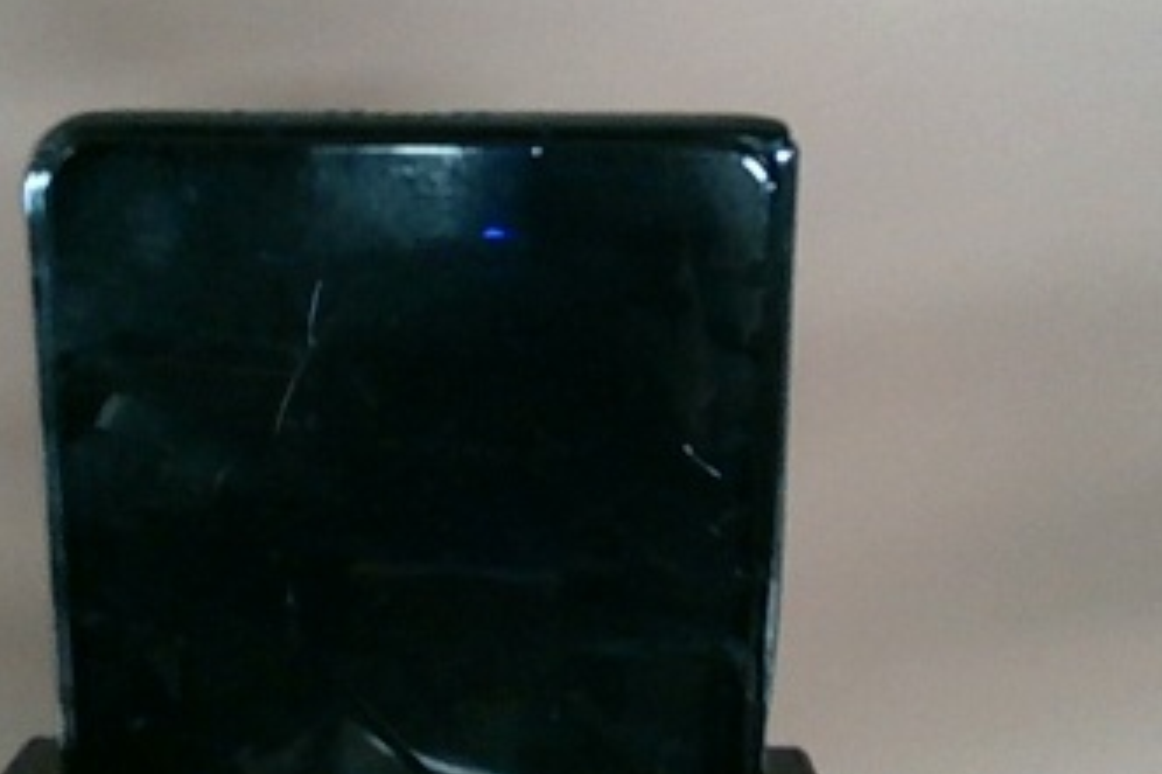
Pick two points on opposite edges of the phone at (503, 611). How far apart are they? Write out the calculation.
True size ≈ 7.2 cm
Edges: (57, 611), (771, 611)
Size in pixels = 771 - 57 = 714 px
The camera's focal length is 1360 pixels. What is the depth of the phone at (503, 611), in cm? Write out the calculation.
Distance = focal length * true size / size in pixels = 1360 * 7.2 / 714 = 13.7 cm
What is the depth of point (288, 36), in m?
0.27
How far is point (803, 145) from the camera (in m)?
0.31
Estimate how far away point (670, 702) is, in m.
0.14
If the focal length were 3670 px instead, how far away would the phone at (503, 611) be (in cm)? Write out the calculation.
Distance = focal length * true size / size in pixels = 3670 * 7.2 / 714 = 37.0 cm
